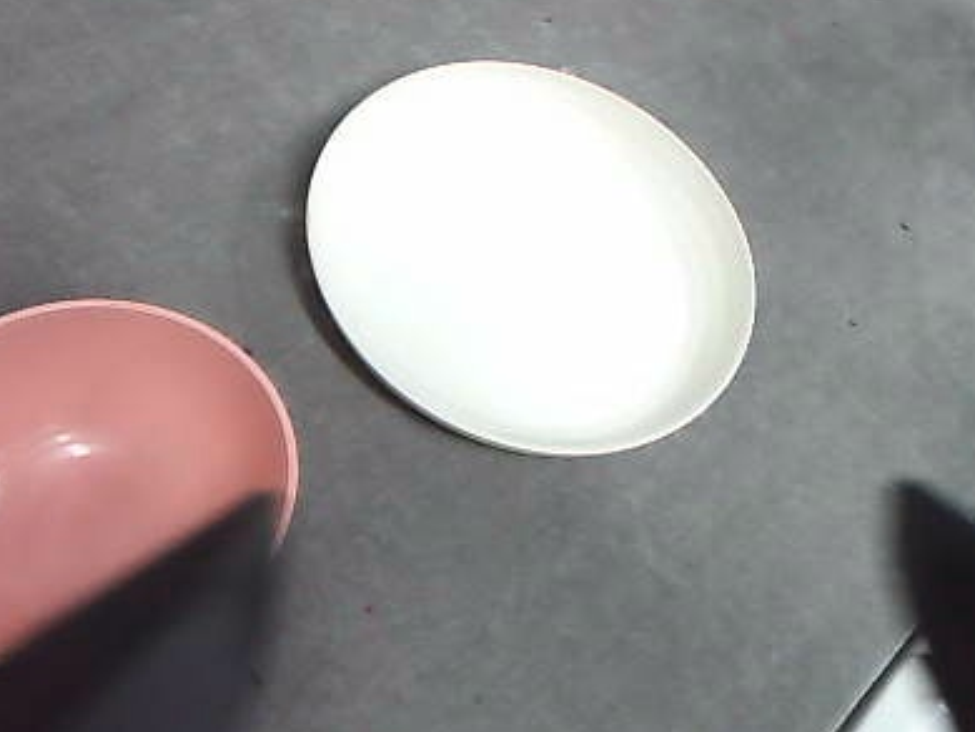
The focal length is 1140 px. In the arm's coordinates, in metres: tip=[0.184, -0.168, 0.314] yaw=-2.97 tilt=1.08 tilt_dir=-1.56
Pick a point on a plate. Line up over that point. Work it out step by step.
Plate: at (530, 256)
Spot straight below the gripper: below the picture
Error right in the picture ≈ 0.052 m
Error up in the picture ≈ 0.268 m
Picture right, in the arm's axes = (cos(yaw), sin(yaw)) = (cos(-2.97), sin(-2.97)) = (-0.985, -0.171)
Picture up, in the arm's axes = (-sin(yaw), cos(yaw)) = (0.171, -0.985)
Move = error right × picture right + error up × picture up = 0.052 × (-0.985, -0.171) + 0.268 × (0.171, -0.985) = (-0.005, -0.273) m
Target = tip + move = (0.184, -0.168) + (-0.005, -0.273) = (0.179, -0.441) m
Length of the move = √((-0.005)² + (-0.273)²) = 0.273 m
Lined up before moving (within 0.02 m)? 0.273 ≥ 0.02, so no
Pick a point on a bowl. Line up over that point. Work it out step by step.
Bowl: at (71, 467)
Spot straight below the gripper: below the picture
Error right in the picture ≈ -0.108 m
Error up in the picture ≈ 0.140 m
Picture right, in the arm's axes = (cos(yaw), sin(yaw)) = (cos(-2.97), sin(-2.97)) = (-0.985, -0.171)
Picture up, in the arm's axes = (-sin(yaw), cos(yaw)) = (0.171, -0.985)
Move = error right × picture right + error up × picture up = -0.108 × (-0.985, -0.171) + 0.140 × (0.171, -0.985) = (0.130, -0.119) m
Target = tip + move = (0.184, -0.168) + (0.130, -0.119) = (0.314, -0.287) m
Length of the move = √(0.130² + (-0.119)²) = 0.176 m
Lined up before moving (within 0.02 m)? 0.176 ≥ 0.02, so no
